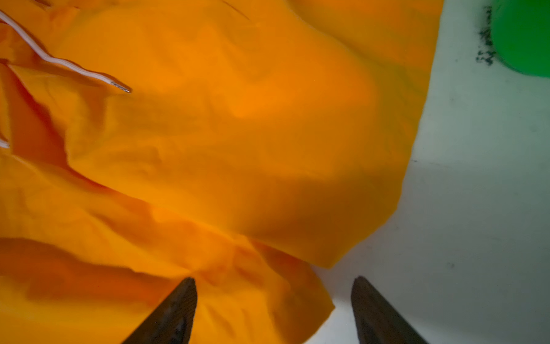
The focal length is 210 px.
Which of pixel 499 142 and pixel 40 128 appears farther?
pixel 40 128

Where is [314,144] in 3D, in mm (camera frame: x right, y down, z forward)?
(28, -18, 143)

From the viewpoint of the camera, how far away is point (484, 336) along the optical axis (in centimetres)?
11.9

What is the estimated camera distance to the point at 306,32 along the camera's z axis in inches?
5.64

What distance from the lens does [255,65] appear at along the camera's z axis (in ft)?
0.493

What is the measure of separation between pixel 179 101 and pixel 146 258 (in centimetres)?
11.0

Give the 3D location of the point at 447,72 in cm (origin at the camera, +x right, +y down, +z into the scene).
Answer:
(12.6, -6.8, 15.0)

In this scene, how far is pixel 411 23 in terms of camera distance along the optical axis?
0.527 feet

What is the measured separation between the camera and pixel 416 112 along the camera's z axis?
5.77 inches

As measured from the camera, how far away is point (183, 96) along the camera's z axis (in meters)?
0.164

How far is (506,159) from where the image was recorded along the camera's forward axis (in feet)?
0.436

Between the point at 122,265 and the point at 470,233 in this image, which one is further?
the point at 122,265

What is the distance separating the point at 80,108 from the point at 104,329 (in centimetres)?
15.1

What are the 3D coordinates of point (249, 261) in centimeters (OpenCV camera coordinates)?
(-1.6, 5.4, 13.6)

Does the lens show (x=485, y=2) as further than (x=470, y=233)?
Yes

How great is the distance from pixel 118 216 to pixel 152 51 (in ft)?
0.403

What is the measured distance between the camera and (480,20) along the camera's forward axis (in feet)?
0.501

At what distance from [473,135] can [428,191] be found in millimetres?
47

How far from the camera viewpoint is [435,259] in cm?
12.9

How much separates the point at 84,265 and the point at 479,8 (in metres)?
0.346

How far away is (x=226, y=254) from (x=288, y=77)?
122 millimetres
